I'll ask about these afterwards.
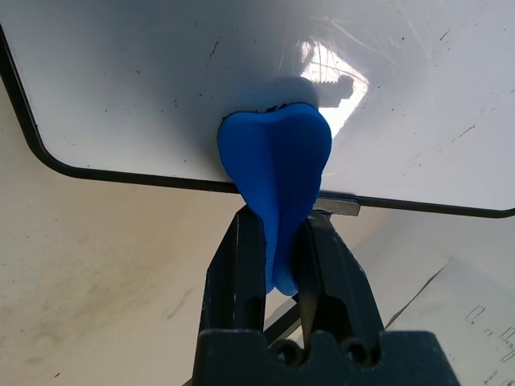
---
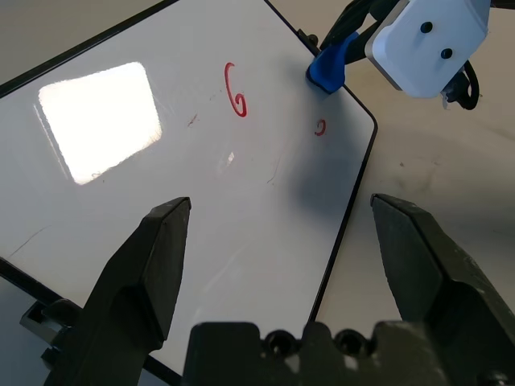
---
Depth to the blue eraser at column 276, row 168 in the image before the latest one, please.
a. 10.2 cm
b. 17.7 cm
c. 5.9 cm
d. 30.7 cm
a. 10.2 cm

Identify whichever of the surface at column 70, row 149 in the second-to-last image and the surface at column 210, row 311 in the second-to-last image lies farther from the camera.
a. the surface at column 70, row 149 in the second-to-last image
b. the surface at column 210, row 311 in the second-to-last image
a. the surface at column 70, row 149 in the second-to-last image

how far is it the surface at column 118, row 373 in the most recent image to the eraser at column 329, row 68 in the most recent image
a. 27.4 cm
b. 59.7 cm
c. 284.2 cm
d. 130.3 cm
a. 27.4 cm

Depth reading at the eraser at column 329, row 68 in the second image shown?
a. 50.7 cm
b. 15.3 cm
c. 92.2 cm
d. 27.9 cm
d. 27.9 cm

